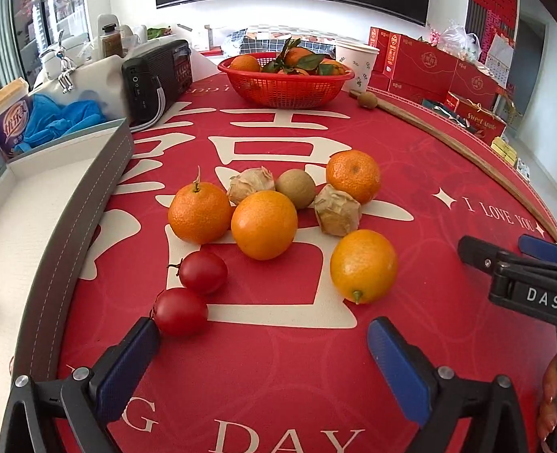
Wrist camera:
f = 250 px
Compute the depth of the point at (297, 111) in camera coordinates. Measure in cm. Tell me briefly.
The point at (297, 111) is at a depth of 27.0 centimetres.
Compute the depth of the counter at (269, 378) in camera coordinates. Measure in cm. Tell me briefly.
The counter at (269, 378) is at a depth of 9.4 centimetres.
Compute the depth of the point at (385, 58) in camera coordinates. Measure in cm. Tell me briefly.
The point at (385, 58) is at a depth of 109.2 centimetres.
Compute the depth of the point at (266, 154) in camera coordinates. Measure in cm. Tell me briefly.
The point at (266, 154) is at a depth of 20.3 centimetres.
